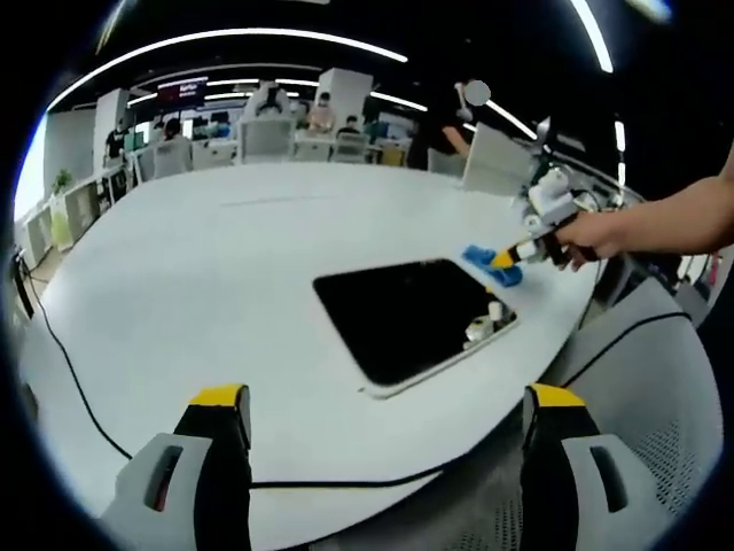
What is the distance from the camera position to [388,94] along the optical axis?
3.669 m

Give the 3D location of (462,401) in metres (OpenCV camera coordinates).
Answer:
(0.074, 0.108, 0.187)

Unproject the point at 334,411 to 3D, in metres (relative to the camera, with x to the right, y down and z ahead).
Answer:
(-0.034, 0.101, 0.163)

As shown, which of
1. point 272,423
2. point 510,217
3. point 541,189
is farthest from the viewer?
point 510,217

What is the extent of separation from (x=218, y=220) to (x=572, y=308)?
71.4 centimetres

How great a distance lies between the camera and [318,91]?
3.627 m

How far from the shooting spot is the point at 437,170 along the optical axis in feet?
5.184

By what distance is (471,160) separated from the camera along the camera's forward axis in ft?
3.454

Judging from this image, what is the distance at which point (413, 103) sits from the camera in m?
3.820

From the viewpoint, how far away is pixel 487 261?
15.86 inches

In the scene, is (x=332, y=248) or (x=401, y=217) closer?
(x=332, y=248)

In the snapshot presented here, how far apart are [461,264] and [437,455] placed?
1.057 feet

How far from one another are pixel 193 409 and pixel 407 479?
0.461ft

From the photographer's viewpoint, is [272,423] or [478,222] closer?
[272,423]

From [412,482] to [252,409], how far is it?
128mm

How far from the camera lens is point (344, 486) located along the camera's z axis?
0.114m

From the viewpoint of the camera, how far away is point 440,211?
66.5 centimetres

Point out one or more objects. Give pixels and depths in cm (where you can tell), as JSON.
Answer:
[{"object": "table", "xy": [229, 264], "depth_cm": 28.6}, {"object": "mirror", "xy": [404, 312]}]
